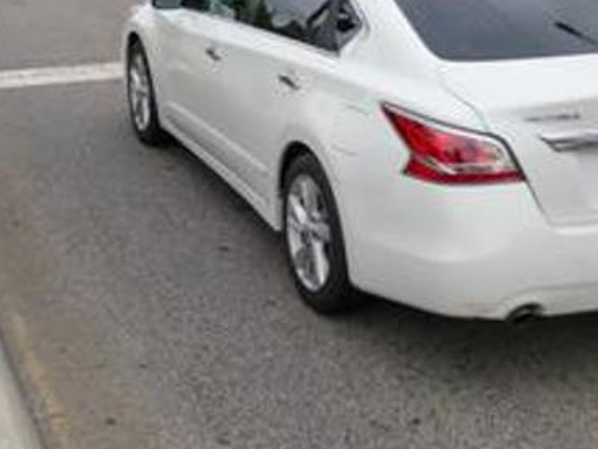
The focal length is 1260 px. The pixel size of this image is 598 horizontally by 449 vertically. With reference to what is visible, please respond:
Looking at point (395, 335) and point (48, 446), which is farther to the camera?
point (395, 335)

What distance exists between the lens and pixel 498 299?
4373 millimetres

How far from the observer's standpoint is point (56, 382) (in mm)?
4746

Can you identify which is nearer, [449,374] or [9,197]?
[449,374]

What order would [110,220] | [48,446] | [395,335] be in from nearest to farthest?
[48,446] < [395,335] < [110,220]

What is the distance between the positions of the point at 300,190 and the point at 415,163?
0.91m

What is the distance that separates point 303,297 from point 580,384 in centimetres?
124

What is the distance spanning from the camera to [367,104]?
472cm

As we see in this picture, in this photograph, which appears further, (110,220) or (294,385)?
(110,220)

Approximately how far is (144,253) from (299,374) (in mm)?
1552

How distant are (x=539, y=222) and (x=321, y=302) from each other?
1.16 metres

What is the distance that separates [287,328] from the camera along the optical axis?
5.15 meters

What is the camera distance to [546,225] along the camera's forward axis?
171 inches

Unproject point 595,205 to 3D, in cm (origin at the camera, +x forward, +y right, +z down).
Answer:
(439, 103, -7)

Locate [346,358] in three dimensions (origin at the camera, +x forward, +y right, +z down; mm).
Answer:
(4877, 182, 505)

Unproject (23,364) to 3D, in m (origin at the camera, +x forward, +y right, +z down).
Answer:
(4.90, -1.06, 0.53)

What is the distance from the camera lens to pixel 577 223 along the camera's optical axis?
4.37 metres

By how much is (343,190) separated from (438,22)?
80 centimetres

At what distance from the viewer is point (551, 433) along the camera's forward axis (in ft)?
14.2

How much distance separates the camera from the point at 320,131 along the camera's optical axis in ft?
16.3

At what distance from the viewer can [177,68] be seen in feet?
22.7

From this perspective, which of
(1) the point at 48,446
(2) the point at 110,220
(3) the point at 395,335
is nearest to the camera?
(1) the point at 48,446

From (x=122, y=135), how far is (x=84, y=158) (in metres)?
0.57
